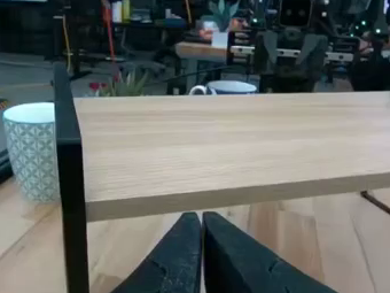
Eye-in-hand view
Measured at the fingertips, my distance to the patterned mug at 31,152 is 36.7 cm.
